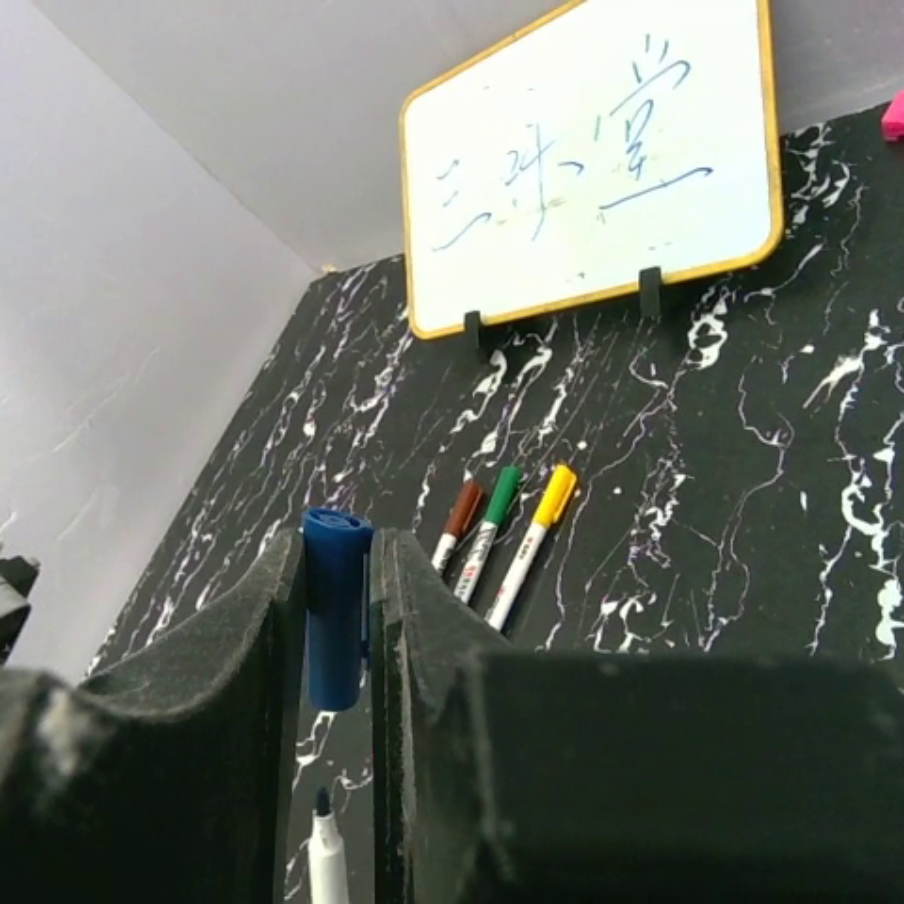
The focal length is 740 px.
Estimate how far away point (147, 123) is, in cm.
83.1
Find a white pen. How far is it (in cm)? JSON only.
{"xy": [326, 848], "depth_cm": 16.6}
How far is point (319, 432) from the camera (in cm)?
71.0
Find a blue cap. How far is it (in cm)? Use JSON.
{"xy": [338, 537], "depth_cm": 13.6}
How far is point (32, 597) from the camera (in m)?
0.763
